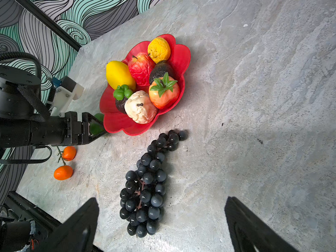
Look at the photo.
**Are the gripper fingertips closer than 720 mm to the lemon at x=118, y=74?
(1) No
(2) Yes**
(2)

